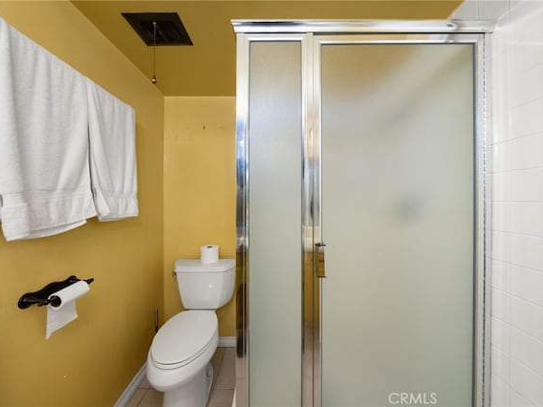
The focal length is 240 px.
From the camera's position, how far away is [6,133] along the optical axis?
0.76 metres

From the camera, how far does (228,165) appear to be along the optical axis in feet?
6.98

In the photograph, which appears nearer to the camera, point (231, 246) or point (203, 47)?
point (203, 47)

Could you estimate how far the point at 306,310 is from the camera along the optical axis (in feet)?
3.34

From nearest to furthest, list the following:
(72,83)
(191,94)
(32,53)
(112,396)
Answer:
1. (32,53)
2. (72,83)
3. (112,396)
4. (191,94)

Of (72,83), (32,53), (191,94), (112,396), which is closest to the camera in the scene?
(32,53)

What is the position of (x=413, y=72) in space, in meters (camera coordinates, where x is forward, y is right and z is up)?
(1.02, 0.60, 0.56)

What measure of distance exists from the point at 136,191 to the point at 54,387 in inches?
38.9

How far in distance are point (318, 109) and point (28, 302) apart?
1386 millimetres

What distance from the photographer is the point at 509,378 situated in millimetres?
946

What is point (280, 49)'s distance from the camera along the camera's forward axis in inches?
40.2

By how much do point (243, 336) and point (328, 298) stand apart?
0.40 m

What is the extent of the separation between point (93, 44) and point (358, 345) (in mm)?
1998

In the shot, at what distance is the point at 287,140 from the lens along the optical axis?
1.02 meters

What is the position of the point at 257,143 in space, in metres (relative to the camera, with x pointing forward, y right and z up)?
(1.02, -0.06, 0.26)

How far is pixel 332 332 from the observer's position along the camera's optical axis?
1.02 meters

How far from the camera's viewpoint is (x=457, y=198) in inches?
40.5

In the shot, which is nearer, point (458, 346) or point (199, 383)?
point (458, 346)

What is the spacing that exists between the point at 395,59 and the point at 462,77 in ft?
0.98

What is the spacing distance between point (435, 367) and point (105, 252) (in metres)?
1.76

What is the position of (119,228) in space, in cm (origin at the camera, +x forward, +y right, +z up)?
(153, -97, -16)

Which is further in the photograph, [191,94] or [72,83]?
[191,94]

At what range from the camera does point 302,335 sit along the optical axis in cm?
102
